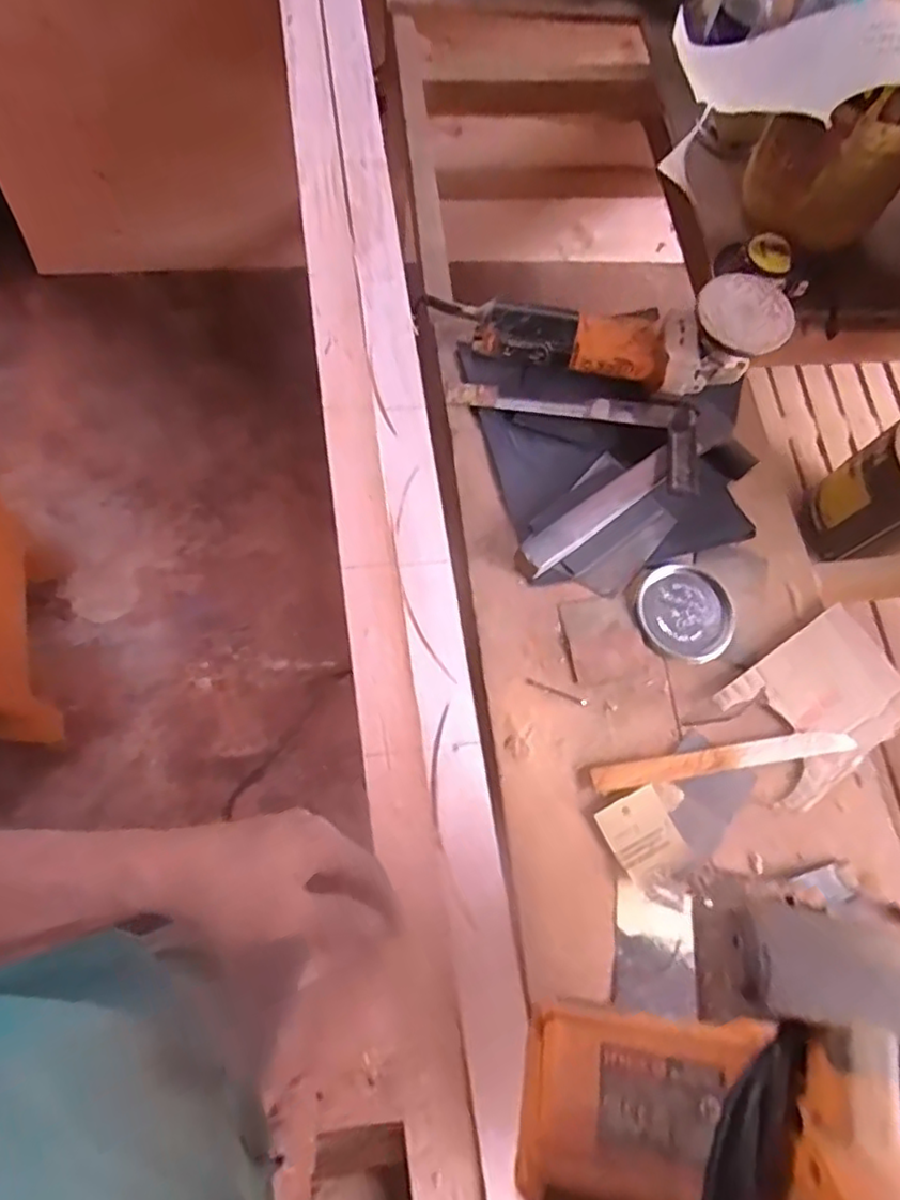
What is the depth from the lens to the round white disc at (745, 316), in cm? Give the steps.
Edge pixels: (696, 316), (795, 316)
Actual size across the view ≈ 9.3 cm
Size in pixels = 795 - 696 = 99 px
Focal length ≈ 700 px
Depth = focal length × actual size / size in pixels = 700 × 9.3 / 99 = 65.8 cm
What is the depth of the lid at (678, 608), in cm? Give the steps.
Edge pixels: (633, 612), (734, 612)
Actual size across the view ≈ 9.4 cm
Size in pixels = 734 - 633 = 101 px
Depth = focal length × actual size / size in pixels = 700 × 9.4 / 101 = 65.1 cm
